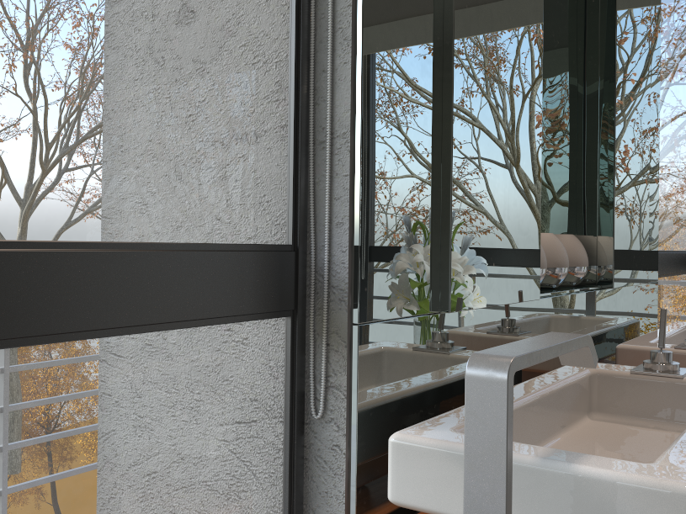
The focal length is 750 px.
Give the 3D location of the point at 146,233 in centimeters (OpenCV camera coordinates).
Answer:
(-136, -16, 517)

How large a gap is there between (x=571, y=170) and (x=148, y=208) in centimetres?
399

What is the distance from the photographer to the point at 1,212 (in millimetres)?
2812

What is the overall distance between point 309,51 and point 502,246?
0.51 meters

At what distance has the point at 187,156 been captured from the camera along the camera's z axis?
539 centimetres

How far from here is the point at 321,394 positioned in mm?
972

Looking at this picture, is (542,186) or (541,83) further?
(542,186)

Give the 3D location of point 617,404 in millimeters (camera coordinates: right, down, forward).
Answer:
(507, 272, 1383)

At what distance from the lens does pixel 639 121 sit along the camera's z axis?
2113 mm

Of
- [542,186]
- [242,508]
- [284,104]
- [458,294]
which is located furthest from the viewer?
[284,104]

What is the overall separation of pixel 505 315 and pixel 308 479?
1.76 ft

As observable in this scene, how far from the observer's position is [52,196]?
9.47ft

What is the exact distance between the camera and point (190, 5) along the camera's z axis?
16.8ft

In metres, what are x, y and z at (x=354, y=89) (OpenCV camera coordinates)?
(0.02, -0.22, 0.95)

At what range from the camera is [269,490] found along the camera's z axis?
14.9 ft

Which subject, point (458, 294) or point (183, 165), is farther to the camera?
point (183, 165)

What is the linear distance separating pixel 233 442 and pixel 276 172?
1836 millimetres

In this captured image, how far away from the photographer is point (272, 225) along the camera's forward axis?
5094 millimetres

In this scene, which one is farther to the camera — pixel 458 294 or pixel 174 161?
pixel 174 161

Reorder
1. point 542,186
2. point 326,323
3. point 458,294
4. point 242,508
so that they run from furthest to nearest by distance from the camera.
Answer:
1. point 242,508
2. point 542,186
3. point 458,294
4. point 326,323

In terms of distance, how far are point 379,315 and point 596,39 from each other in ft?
4.23

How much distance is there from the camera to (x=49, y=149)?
61.8 feet

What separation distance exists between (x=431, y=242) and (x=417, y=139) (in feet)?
0.51
